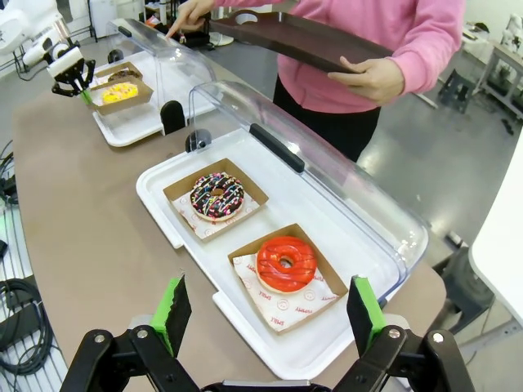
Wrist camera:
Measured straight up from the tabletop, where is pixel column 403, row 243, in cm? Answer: around 14.4cm
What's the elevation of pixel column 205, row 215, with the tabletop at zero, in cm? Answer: around 2.9cm
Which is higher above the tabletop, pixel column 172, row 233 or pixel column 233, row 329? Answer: pixel column 172, row 233
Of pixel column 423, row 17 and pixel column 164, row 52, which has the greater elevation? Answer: pixel column 423, row 17
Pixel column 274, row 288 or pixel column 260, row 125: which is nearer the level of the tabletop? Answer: pixel column 274, row 288
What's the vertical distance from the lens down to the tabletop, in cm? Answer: around 43.0cm
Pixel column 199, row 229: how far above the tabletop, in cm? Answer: around 1.8cm
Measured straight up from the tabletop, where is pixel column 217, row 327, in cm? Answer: around 0.0cm
